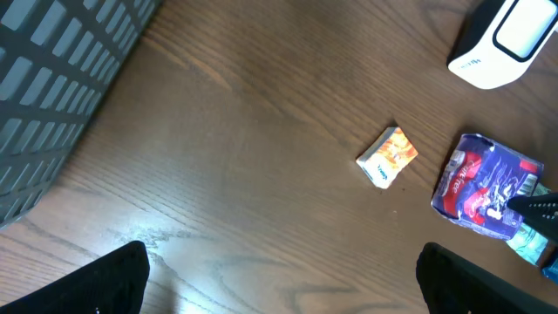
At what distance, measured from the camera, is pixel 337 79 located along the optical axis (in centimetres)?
39.8

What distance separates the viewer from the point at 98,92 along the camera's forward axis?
305mm

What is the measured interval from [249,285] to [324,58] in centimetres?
32.6

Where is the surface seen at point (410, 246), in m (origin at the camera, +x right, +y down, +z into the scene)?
(0.199, 0.137, 0.433)

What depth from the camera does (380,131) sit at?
416 millimetres

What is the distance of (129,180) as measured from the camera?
341 millimetres

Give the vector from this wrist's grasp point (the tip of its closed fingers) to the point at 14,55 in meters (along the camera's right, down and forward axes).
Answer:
(-0.155, -0.093, 0.069)

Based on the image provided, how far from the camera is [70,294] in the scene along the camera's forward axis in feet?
0.21

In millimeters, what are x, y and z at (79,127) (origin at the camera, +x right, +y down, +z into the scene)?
(-220, -33, 306)

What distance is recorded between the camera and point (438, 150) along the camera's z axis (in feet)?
1.44

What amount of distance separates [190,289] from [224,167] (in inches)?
6.35

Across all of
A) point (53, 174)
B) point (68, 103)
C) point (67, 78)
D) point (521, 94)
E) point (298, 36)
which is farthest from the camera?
point (521, 94)

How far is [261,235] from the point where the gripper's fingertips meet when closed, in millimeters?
295

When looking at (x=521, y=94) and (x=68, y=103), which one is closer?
(x=68, y=103)

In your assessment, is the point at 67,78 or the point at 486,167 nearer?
the point at 67,78

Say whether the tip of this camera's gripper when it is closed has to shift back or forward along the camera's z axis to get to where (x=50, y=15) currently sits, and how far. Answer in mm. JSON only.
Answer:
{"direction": "forward", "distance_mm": 79}

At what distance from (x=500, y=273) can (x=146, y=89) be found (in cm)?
61.8

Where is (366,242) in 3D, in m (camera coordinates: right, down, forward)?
(0.126, 0.126, 0.416)

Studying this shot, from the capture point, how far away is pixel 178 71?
0.35 meters

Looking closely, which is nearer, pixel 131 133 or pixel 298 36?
pixel 131 133

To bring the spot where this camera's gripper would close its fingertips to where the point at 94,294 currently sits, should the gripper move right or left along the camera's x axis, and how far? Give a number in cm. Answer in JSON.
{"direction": "left", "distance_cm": 4.6}

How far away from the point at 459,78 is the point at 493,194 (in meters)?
0.19

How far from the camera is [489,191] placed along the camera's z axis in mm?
393

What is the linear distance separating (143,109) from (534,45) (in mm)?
525

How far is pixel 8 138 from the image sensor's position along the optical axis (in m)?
0.20

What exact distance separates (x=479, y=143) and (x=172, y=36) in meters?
0.44

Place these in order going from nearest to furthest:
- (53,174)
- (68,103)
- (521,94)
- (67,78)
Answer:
1. (67,78)
2. (68,103)
3. (53,174)
4. (521,94)
